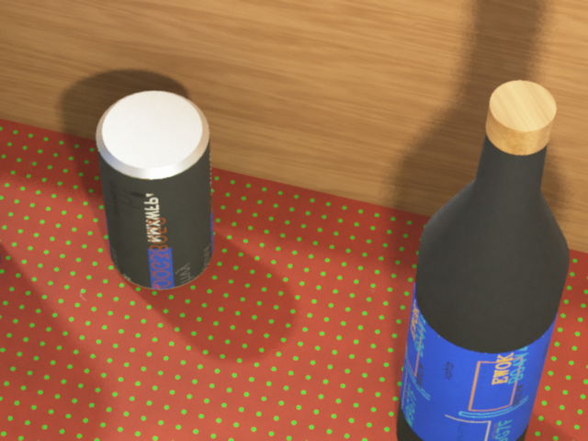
* **the can at (156, 188) z distance from camera:** 97 cm.
* **the spot at (189, 179) z distance from camera:** 98 cm.
* **the spot at (141, 114) z distance from camera:** 99 cm.
* **the bottle at (487, 287) z distance from camera:** 82 cm.
* **the spot at (122, 261) z distance from camera:** 105 cm.
